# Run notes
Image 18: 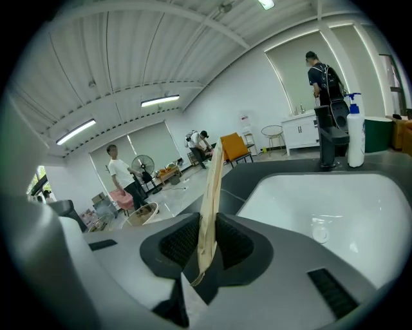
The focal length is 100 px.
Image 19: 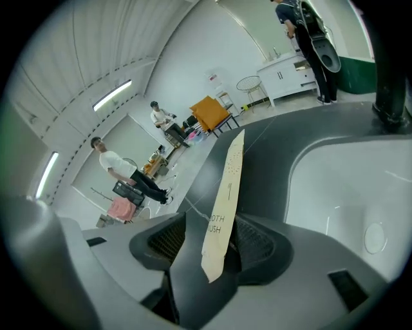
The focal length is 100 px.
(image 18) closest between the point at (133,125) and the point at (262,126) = the point at (262,126)
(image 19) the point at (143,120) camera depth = 3.48 m
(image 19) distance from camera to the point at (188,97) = 2.76 m
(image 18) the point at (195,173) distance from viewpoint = 3.61 m
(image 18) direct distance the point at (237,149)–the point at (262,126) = 1.38 m
